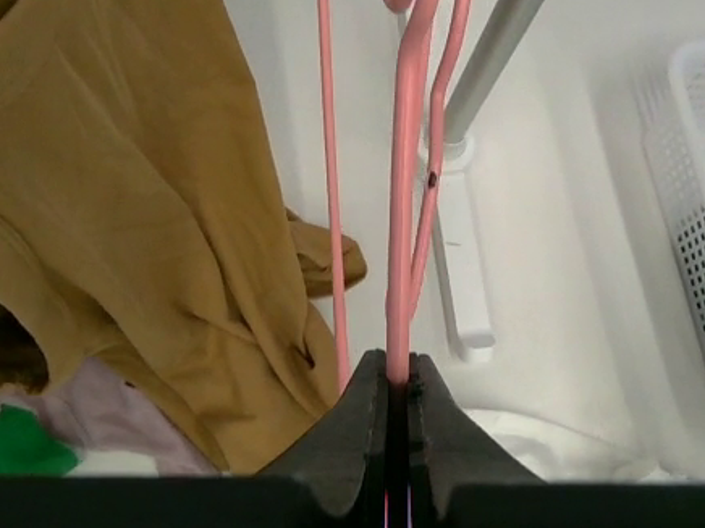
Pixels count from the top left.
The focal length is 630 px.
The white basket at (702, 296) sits 52 centimeters from the camera.
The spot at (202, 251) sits 42 centimeters from the camera.
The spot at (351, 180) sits 53 centimeters from the camera.
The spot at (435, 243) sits 52 centimeters from the camera.
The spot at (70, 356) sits 30 centimeters from the camera.
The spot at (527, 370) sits 51 centimeters from the camera.
